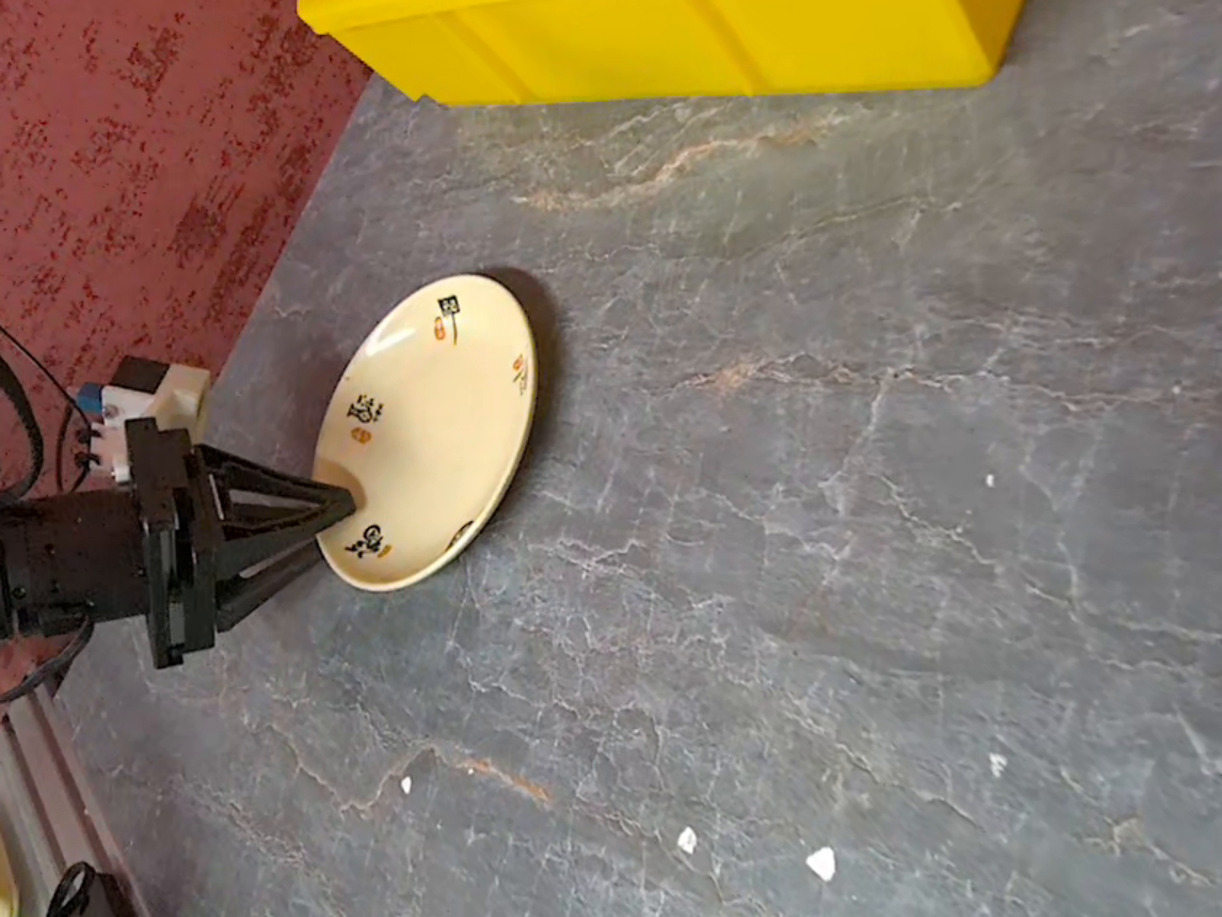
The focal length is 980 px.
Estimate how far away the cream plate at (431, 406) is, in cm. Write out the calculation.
Physical span ≈ 15.4 cm
Opposite edges: (345, 579), (502, 287)
Apparent span = √((502 - 345)² + (579 - 287)²) = 332 px
Depth = focal length × physical span / apparent span = 980 × 15.4 / 332 = 45.5 cm
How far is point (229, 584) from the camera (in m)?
0.464
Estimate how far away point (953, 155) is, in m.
0.350
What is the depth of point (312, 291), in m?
0.618
